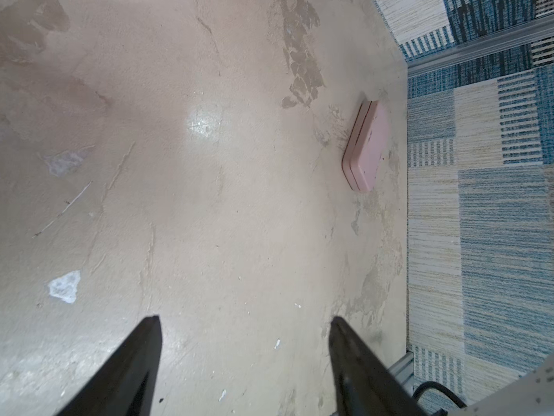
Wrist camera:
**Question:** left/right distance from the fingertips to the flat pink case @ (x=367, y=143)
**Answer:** right: 0.197 metres

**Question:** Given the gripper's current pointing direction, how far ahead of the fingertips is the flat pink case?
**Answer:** 0.345 metres

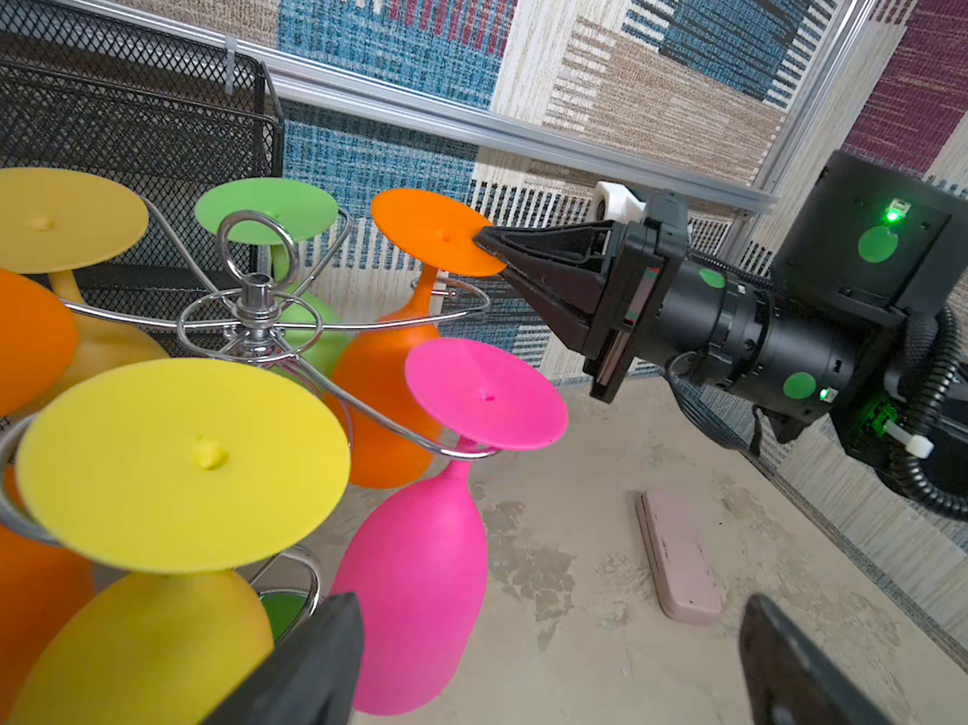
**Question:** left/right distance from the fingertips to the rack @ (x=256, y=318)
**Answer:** left: 0.127 metres

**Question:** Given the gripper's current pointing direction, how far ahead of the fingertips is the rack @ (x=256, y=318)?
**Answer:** 0.129 metres

